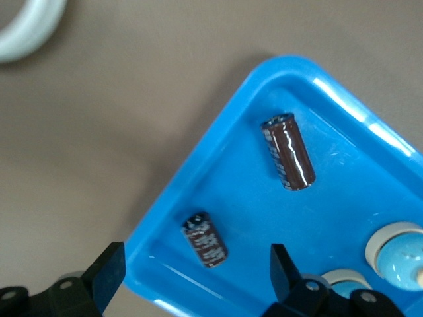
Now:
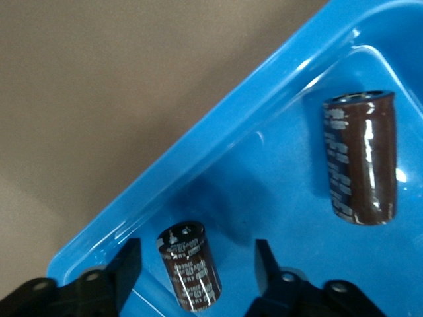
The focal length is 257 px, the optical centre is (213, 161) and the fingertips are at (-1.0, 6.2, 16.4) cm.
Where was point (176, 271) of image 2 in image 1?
[197, 243]
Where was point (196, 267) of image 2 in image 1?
[209, 238]
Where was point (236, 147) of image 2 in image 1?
[218, 160]
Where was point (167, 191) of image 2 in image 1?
[180, 197]
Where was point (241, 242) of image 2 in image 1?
[235, 218]
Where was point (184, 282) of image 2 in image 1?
[203, 249]
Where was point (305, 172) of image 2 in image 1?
[262, 166]
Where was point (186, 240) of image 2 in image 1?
[199, 223]
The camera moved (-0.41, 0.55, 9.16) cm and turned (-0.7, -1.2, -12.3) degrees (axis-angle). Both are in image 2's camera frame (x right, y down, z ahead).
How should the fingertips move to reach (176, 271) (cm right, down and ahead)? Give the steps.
In image 1: (197, 243)
Lens distortion: small
Corrected for the turn = (197, 243) rotated by (0.7, 1.2, 12.3) degrees = (186, 235)
Disparity in y = 235 - 271 = -36 px
Pixels from centre = 235 - 161 = 74 px
Depth = (focal length * move down - pixels from centre * move ahead) / disparity = (257 * 0.55 - 74 * 9.16) / (-36) = (141.35 - 677.84) / (-36) = -536.49 / (-36) = 14.9 cm
Right of the camera = (x - centre x) * depth / focal length = (176 - 213) * 14.9 / 257 = -2.1 cm
Down from the camera = (y - centre y) * depth / focal length = (271 - 161) * 14.9 / 257 = 6.4 cm
Offset = (right, down, depth) - fingertips = (-2.1, 6.4, 14.9) - (-1.0, 6.2, 16.4) = (-1.1, 0.2, -1.5) cm
Between the fingers? yes
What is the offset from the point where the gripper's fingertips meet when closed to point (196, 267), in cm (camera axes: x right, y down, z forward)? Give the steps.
In image 1: (209, 238)
Lens distortion: small
Corrected for the turn = (209, 238) rotated by (0.7, 1.2, 12.3) degrees = (198, 233)
Disparity in y = 233 - 267 = -34 px
Pixels from centre = 233 - 161 = 72 px
Depth = (focal length * move down - pixels from centre * move ahead) / disparity = (257 * 0.55 - 72 * 9.16) / (-34) = (141.35 - 659.52) / (-34) = -518.17 / (-34) = 15.2 cm
Right of the camera = (x - centre x) * depth / focal length = (196 - 213) * 15.2 / 257 = -1.0 cm
Down from the camera = (y - centre y) * depth / focal length = (267 - 161) * 15.2 / 257 = 6.3 cm
Offset = (right, down, depth) - fingertips = (-1.0, 6.3, 15.2) - (-1.0, 6.2, 16.4) = (0.0, 0.1, -1.2) cm
Between the fingers? yes
